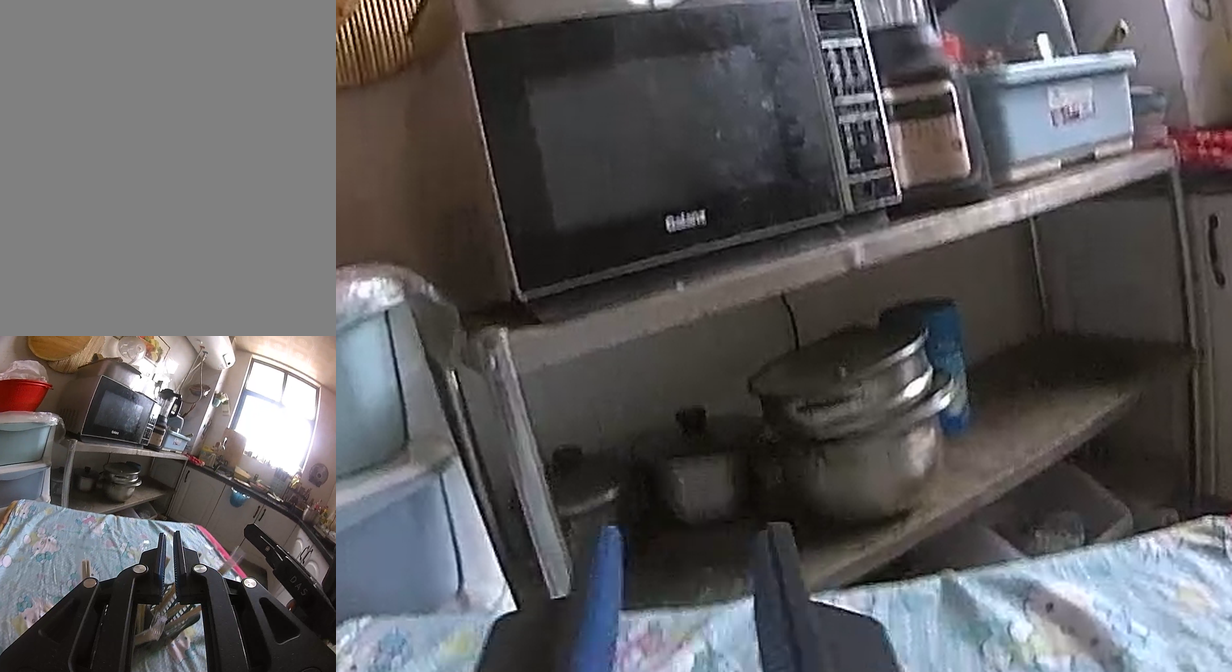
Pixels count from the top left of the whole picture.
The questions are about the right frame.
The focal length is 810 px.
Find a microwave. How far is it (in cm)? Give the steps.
Location: (667, 144)
Edge pixels: (630, 10), (665, 265)
Apparent size = √((665 − 630)² + (265 − 10)²) = 257 px
Physical size ≈ 25.8 cm
Depth = focal length × physical size / apparent size = 810 × 25.8 / 257 = 81.3 cm
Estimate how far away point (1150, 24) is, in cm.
136.8
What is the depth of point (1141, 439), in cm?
135.1
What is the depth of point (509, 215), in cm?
71.4
